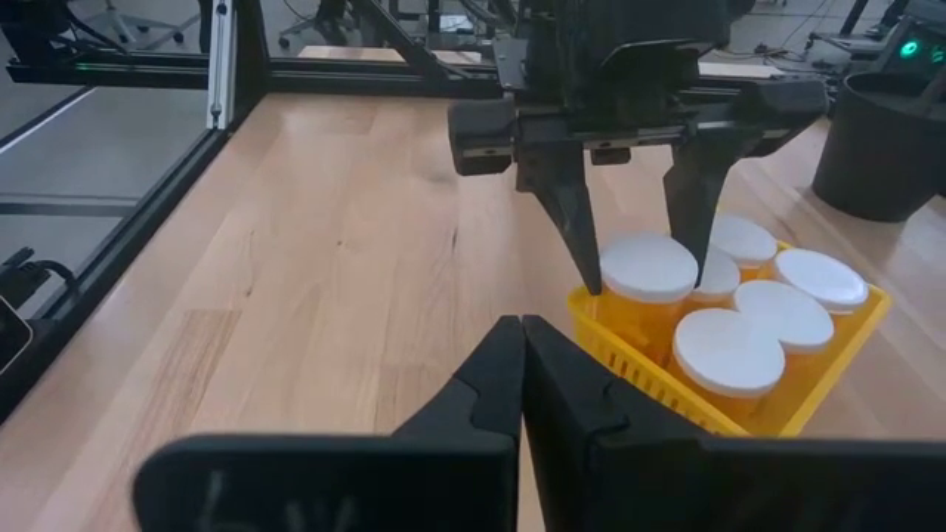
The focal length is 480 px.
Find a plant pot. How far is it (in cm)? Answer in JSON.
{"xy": [881, 167], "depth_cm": 40.0}
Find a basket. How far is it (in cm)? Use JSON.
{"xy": [803, 389], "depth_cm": 23.0}
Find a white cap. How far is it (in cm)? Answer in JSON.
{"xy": [730, 355], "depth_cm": 21.5}
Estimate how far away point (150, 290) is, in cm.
32.3
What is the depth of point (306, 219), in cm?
39.4
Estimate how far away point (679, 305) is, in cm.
24.2
